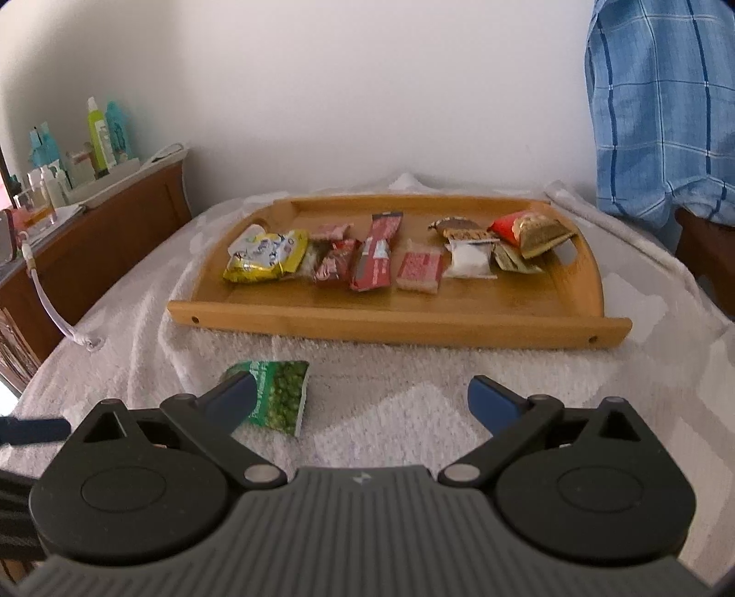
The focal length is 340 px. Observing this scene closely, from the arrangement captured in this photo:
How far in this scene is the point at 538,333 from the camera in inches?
8.23

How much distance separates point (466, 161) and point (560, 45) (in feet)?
0.955

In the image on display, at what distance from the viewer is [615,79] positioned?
34.1cm

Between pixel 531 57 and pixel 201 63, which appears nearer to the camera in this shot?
pixel 531 57

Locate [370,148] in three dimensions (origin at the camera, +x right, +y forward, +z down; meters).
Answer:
(0.014, 0.592, -0.265)

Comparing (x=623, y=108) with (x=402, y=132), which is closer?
(x=623, y=108)

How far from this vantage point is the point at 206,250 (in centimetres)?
40.9

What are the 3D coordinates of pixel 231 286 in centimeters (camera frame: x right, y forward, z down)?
(-12.5, 31.0, -0.6)

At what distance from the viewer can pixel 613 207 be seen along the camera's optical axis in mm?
427

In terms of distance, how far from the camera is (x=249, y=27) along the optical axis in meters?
0.477

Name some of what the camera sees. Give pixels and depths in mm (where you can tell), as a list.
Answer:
- blue checked shirt [662,106]
- green pea packet [280,395]: 199 mm
- yellow packet [266,255]: 311 mm
- white sachet [468,260]: 283 mm
- wooden bedside cabinet [100,239]: 436 mm
- wooden tray [399,321]: 226 mm

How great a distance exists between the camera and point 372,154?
59.8 centimetres

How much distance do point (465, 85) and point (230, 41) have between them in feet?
1.484

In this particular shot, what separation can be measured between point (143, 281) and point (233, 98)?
16.34 inches

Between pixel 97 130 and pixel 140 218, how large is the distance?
27.5 cm

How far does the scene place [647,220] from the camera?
389 millimetres

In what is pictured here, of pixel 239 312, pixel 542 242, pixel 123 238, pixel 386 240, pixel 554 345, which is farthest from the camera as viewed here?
pixel 123 238

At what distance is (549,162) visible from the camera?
524 millimetres
